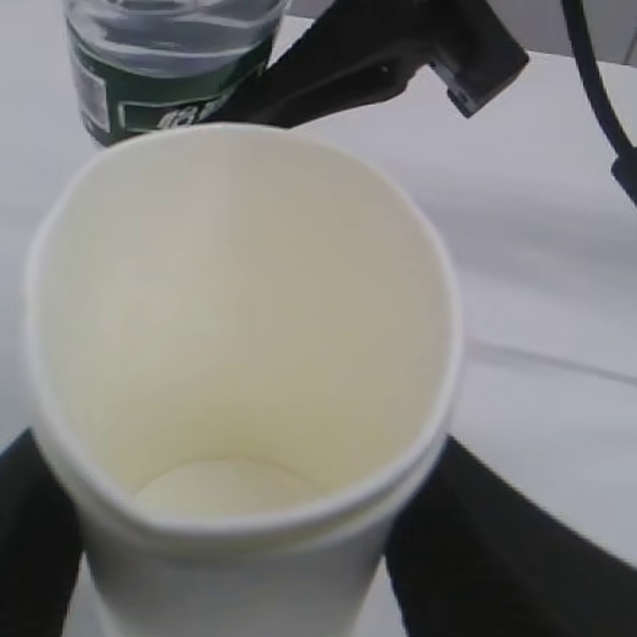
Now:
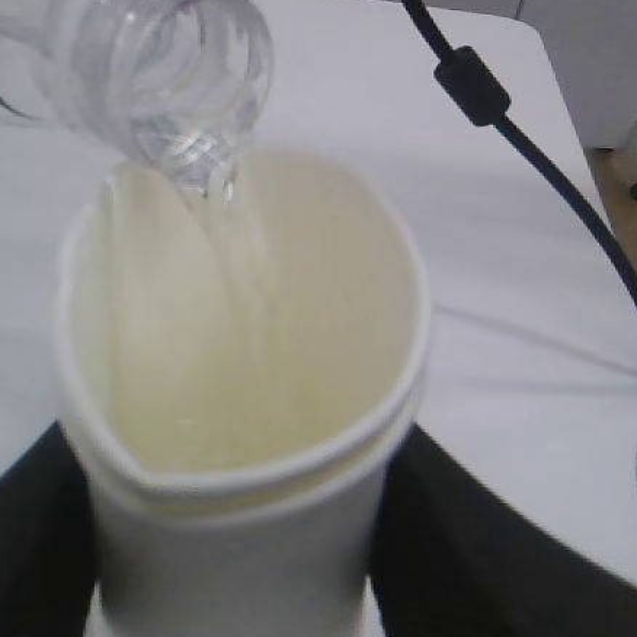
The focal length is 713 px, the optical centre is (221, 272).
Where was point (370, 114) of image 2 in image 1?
[491, 158]
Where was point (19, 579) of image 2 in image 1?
on the gripper
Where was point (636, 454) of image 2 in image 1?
out of view
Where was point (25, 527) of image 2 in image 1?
on the gripper
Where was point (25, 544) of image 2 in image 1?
on the gripper
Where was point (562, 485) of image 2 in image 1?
out of view
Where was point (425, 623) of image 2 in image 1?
on the gripper
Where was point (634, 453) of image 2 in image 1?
out of view
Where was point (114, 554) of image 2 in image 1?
on the gripper
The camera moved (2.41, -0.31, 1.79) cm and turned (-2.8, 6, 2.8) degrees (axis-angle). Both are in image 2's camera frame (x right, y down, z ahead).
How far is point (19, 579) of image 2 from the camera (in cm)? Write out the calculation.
Match in image 1: it moves with the camera, so can't triangulate
Depth ≈ 7.7 cm
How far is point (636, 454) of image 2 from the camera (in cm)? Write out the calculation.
Match in image 1: out of view, so can't triangulate
Depth ≈ 24.5 cm
